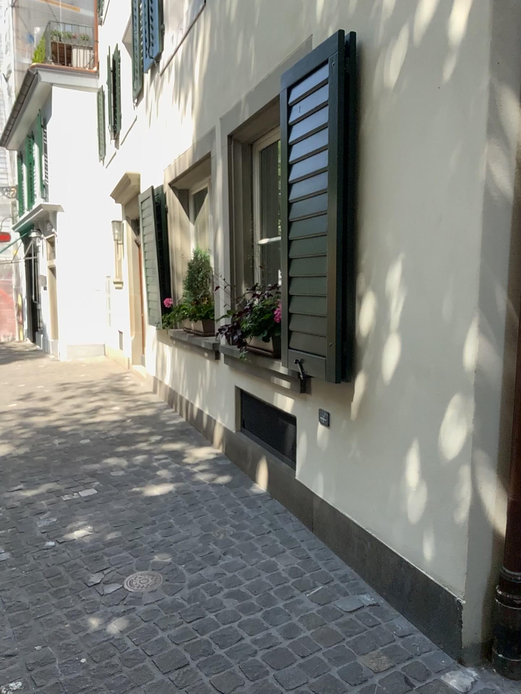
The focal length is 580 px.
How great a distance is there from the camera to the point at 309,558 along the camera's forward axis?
2.86m

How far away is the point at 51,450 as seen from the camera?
494 centimetres

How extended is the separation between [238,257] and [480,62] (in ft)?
8.80

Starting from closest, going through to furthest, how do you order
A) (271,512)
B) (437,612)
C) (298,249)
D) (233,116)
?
(437,612), (298,249), (271,512), (233,116)

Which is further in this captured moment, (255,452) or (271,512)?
(255,452)

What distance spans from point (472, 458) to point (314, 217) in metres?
1.37

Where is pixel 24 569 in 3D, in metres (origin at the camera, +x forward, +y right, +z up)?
(2.89, -1.18, -1.12)

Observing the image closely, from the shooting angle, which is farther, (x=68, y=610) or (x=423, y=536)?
(x=68, y=610)

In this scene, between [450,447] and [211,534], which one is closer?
[450,447]

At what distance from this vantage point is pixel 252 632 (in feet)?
7.54

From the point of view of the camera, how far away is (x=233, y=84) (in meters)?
4.01

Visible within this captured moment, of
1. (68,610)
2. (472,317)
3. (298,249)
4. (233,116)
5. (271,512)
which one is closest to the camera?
(472,317)

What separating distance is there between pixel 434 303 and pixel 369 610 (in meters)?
1.29

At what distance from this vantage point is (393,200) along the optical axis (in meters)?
2.34

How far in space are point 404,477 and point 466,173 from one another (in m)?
1.19

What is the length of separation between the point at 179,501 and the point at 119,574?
0.90 metres

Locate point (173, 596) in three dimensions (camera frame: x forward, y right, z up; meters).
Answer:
(2.58, -0.39, -1.12)

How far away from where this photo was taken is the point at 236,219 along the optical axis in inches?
171

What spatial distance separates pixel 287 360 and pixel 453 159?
1572 mm

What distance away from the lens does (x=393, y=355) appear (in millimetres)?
2389

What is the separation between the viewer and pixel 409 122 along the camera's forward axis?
222 centimetres

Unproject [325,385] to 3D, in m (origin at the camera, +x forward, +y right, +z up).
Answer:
(2.90, 0.32, -0.20)

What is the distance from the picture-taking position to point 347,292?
268cm
